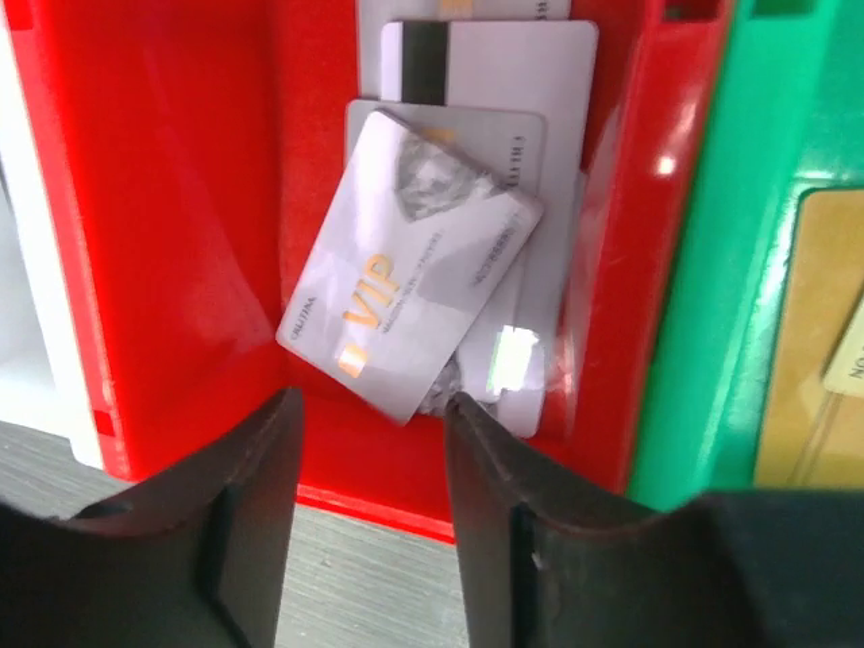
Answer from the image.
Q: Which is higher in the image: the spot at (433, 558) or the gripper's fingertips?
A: the gripper's fingertips
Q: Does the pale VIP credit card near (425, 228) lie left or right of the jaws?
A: right
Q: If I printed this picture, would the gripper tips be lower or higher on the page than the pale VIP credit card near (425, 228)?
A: lower
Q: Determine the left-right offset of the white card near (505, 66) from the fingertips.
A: right: 0.034 meters
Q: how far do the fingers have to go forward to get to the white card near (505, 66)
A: about 0.062 meters
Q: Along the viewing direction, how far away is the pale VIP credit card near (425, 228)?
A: about 0.167 meters
